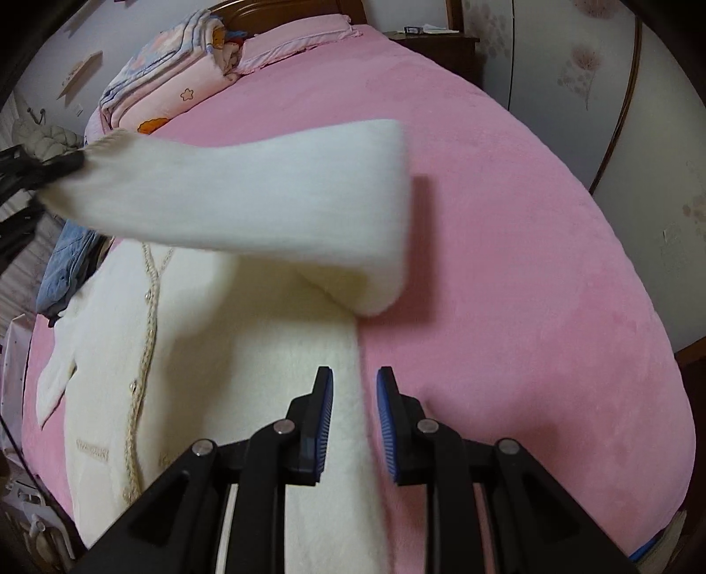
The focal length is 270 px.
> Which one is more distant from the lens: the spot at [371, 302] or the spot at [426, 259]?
The spot at [426, 259]
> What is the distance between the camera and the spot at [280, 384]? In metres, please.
About 0.199 m
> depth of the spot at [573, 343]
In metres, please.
About 0.165 m
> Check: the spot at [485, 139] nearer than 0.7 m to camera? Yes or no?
Yes
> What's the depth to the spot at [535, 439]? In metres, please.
About 0.142 m
